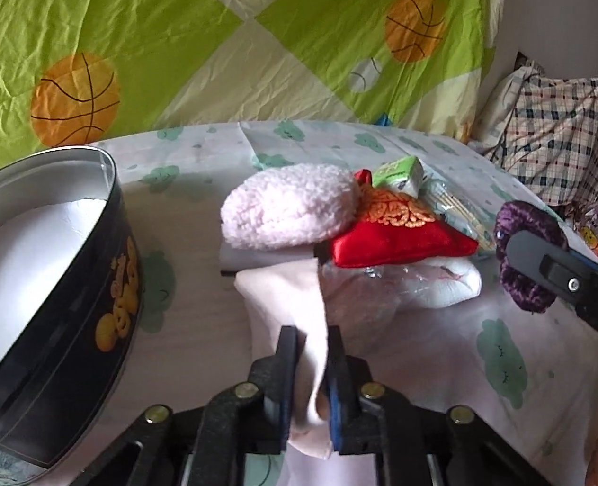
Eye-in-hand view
Query: What's the z-distance of pixel (236, 340) from the camera?
Result: Roughly 15.0 cm from the viewpoint.
Query: need distance pixel (212, 314) to pixel (90, 287)
Result: Estimated: 7.6 cm.
Query: the depth at pixel (209, 47)?
Result: It's 31.9 cm away.
Query: Need to know how much deeper pixel (90, 287) is than pixel (332, 396).
Result: By about 2.6 cm.
Query: hey which is further back, pixel (455, 260) or pixel (297, 208)
Result: I think pixel (455, 260).
Query: How far into the scene is pixel (212, 314), counting from the camera?
Result: Close to 16.1 cm.
